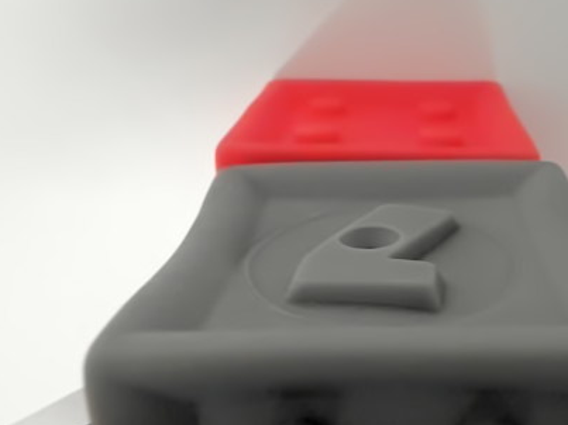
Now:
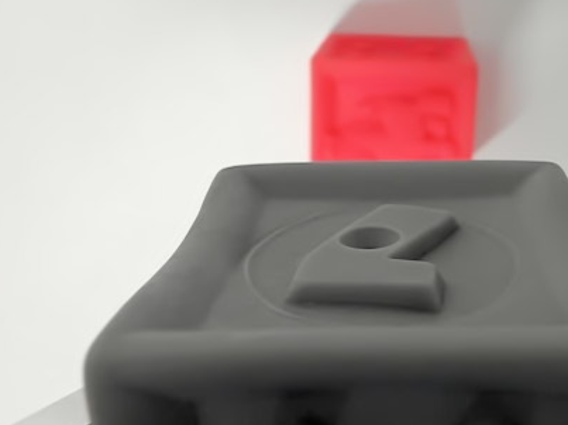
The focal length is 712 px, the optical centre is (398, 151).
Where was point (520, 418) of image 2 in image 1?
on the gripper
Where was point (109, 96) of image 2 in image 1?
out of view
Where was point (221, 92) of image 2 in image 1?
[104, 173]
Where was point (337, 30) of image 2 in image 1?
[288, 72]
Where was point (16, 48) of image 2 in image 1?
out of view
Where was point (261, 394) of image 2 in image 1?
on the gripper
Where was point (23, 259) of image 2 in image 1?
out of view
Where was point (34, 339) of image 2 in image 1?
out of view
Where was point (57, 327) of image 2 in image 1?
out of view
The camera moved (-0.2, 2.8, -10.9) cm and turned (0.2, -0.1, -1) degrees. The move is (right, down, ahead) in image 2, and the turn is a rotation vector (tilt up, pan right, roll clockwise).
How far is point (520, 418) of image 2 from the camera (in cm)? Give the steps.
Same point in image 1: it moves with the camera, so can't triangulate
Estimated depth ≈ 7.1 cm
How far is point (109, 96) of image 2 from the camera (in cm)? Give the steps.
Same point in image 1: out of view, so can't triangulate
Estimated depth ≈ 28.6 cm
